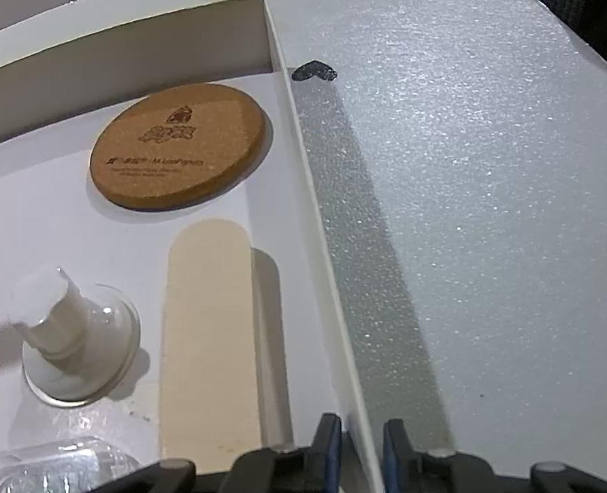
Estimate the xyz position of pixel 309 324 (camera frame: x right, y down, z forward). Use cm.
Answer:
(0.2, 3.0, 19.6)

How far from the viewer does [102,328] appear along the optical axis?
0.618 feet

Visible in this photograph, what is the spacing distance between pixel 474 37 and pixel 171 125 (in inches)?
8.62

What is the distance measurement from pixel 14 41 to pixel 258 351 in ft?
1.470

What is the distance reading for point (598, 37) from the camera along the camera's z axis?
0.372m

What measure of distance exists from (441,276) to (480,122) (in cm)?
11.2

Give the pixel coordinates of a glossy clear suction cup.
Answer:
(77,338)

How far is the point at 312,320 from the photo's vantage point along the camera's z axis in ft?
0.646

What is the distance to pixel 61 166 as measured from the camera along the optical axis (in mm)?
276

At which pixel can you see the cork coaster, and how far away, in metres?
(181, 155), 0.253 metres

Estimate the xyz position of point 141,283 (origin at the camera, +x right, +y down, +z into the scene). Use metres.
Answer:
(-0.072, 0.015, 0.216)

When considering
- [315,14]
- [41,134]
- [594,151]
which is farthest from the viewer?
[315,14]

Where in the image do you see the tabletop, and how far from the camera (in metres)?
(523,209), 0.225 metres

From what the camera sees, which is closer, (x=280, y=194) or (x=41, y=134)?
(x=280, y=194)

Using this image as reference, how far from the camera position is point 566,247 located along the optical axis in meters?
0.209

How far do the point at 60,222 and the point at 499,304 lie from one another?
218mm

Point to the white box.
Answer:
(289, 186)

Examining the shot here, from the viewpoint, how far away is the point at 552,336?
18.2 centimetres

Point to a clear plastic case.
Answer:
(47, 481)

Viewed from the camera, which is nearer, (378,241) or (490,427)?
(490,427)

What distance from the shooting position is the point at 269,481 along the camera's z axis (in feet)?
0.256

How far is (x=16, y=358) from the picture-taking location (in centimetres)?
19.8
